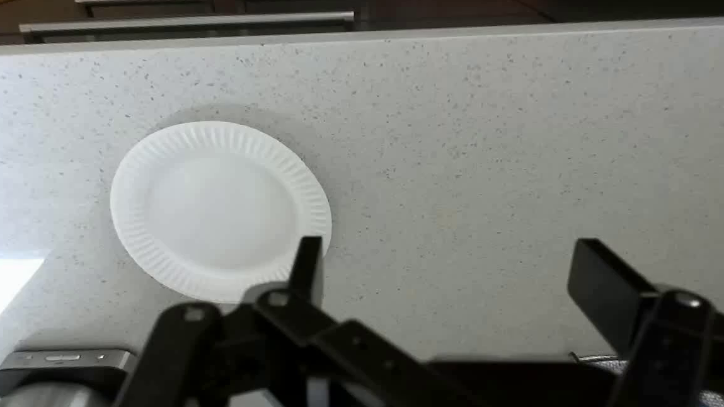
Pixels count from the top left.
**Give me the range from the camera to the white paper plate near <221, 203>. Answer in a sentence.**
The z-distance from the camera to the white paper plate near <221, 203> is 19 in.

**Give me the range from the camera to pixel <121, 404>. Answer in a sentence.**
The z-distance from the camera to pixel <121, 404> is 3 in.

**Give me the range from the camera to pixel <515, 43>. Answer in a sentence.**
The z-distance from the camera to pixel <515, 43> is 17 in.

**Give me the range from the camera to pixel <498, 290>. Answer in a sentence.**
The z-distance from the camera to pixel <498, 290> is 23 in.

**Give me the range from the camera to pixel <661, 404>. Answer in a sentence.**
The z-distance from the camera to pixel <661, 404> is 3 in.

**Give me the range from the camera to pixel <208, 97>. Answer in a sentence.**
The z-distance from the camera to pixel <208, 97> is 17 in.

